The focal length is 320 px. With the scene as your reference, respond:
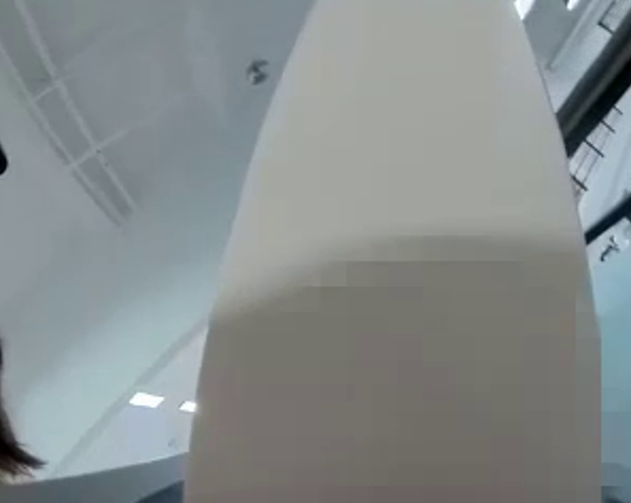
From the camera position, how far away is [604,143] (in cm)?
360.6

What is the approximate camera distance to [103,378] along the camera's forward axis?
2252 mm

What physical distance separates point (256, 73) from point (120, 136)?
3.641 feet

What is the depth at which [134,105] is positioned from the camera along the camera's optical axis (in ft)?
7.297

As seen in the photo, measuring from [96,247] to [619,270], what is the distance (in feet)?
10.381

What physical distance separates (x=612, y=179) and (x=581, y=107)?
169.14 inches

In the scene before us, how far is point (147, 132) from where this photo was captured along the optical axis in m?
2.445

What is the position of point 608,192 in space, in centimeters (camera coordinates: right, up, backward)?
(355.0, 85.9, -290.8)

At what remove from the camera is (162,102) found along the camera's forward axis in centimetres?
236.6

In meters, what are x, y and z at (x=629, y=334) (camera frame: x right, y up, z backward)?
(0.380, -0.095, -0.263)

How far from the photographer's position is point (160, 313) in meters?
2.475

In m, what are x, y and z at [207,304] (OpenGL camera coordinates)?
(-0.868, -0.407, -2.536)

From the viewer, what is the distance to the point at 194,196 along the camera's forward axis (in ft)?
9.010

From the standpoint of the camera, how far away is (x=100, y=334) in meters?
2.367

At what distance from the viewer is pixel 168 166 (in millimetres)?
2769
